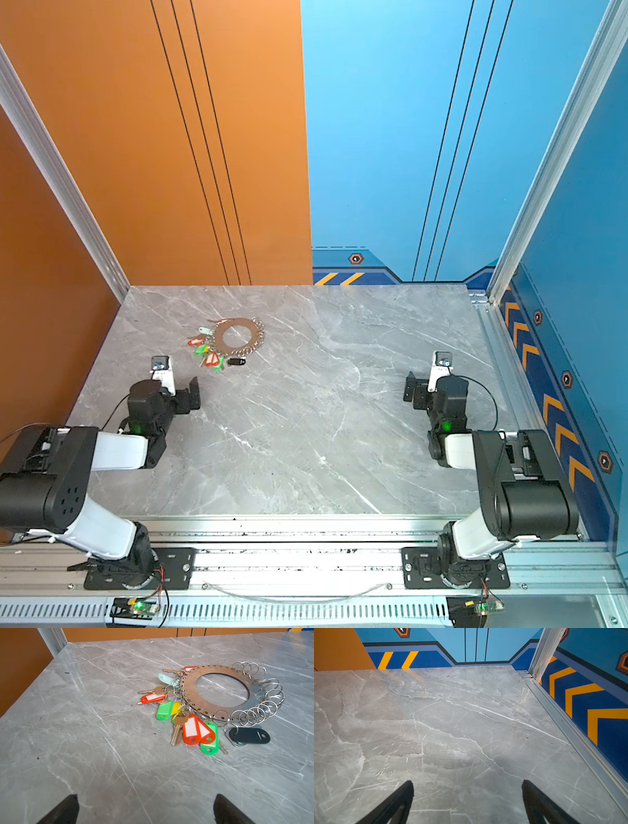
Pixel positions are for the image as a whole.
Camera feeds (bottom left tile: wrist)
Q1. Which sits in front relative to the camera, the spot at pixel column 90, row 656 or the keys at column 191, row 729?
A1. the keys at column 191, row 729

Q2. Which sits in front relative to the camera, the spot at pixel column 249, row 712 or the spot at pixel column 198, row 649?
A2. the spot at pixel column 249, row 712

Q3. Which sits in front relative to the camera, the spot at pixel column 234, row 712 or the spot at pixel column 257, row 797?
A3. the spot at pixel column 257, row 797

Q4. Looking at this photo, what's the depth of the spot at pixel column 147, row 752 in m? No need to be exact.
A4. 0.18 m

